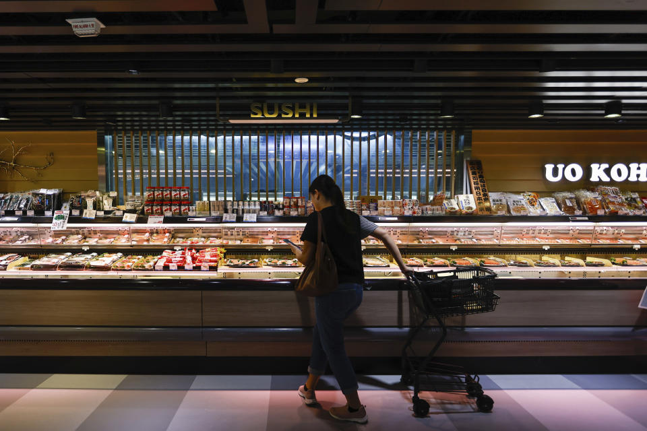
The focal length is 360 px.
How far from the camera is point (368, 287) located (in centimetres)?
352

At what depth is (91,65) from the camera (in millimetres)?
3709

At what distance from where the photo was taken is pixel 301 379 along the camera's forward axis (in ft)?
11.3

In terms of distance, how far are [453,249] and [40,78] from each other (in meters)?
5.21

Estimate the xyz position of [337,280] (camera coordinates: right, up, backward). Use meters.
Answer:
(0.10, -0.48, -2.67)

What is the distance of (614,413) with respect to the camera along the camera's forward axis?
2951mm

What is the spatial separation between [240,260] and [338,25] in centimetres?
277

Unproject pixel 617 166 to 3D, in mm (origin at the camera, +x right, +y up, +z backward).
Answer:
(5404, 900, -6637)

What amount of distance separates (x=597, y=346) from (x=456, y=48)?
3.22 meters

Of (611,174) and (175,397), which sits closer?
(175,397)

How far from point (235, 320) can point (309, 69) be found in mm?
2660

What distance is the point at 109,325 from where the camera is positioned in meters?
3.53

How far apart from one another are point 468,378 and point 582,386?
121 cm

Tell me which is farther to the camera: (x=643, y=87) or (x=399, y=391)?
(x=643, y=87)

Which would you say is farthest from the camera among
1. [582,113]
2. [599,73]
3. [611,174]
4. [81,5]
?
[611,174]

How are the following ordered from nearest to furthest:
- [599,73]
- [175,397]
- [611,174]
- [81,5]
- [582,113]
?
[81,5], [175,397], [599,73], [582,113], [611,174]

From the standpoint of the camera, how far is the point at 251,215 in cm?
423

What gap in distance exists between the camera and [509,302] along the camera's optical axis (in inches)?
140

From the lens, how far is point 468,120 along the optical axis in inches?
235

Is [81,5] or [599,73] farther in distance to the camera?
[599,73]

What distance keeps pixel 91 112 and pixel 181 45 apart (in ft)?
9.96

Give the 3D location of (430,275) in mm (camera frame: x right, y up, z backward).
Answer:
(994, -555, -3354)

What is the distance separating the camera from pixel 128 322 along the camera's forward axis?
352 centimetres
